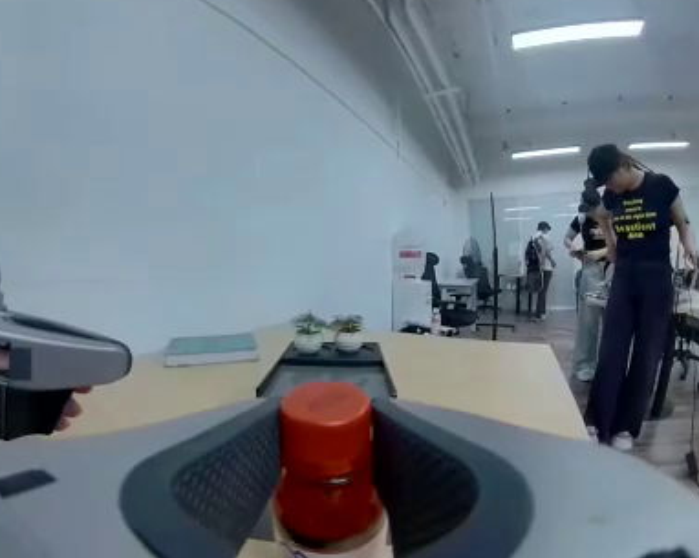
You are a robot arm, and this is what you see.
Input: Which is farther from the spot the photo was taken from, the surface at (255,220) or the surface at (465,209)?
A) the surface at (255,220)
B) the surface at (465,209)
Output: B)
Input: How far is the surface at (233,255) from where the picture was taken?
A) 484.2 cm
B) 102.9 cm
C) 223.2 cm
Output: B)
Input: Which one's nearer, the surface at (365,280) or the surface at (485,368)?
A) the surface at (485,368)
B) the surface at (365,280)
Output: A)
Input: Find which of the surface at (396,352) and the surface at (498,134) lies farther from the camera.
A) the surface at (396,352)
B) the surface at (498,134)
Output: B)
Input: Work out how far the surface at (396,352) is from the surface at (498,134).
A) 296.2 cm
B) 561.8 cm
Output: B)
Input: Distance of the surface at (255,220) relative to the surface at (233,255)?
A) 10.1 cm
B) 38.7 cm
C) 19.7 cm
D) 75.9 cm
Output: C)
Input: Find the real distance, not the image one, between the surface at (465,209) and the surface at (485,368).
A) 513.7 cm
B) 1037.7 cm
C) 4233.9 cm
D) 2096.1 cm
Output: A)
